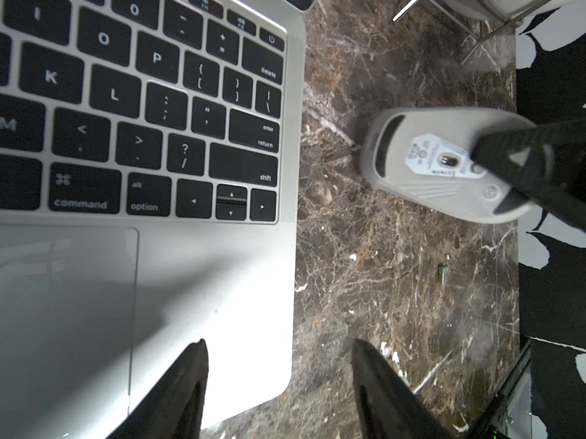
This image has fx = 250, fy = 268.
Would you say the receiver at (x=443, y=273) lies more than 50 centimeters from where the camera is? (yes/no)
no
